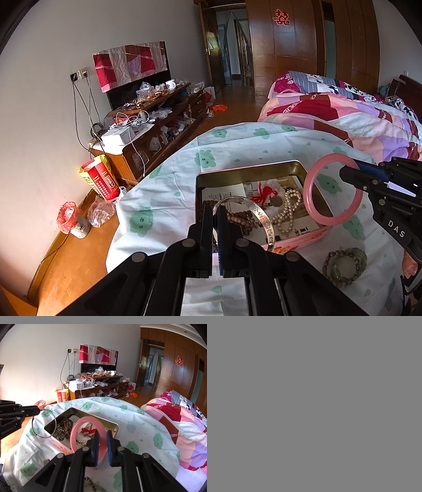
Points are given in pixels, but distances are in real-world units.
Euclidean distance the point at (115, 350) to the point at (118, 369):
0.57 m
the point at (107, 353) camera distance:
1.47 m
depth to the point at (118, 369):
2.08 m
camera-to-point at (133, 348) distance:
2.07 m
